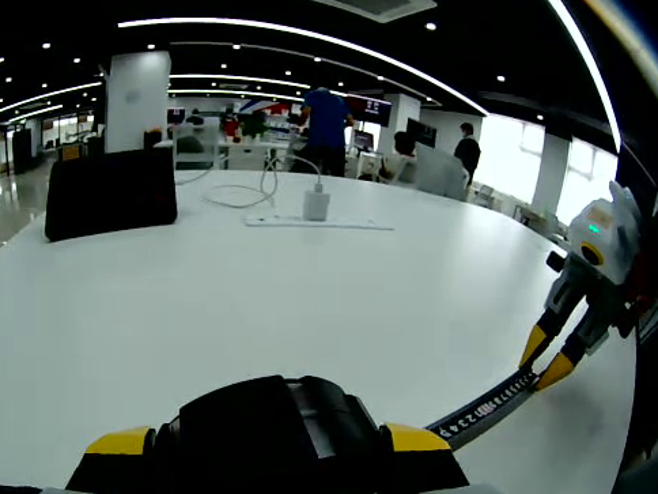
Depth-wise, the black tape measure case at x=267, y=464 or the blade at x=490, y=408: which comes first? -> The black tape measure case
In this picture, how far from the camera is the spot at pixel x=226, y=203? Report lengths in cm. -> 56.4 centimeters
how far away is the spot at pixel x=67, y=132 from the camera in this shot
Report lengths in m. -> 3.820 meters
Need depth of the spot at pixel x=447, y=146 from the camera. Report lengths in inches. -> 247.3 inches
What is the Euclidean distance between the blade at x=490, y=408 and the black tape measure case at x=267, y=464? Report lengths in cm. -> 20.0 centimeters
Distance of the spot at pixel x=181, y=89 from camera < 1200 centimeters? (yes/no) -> Yes
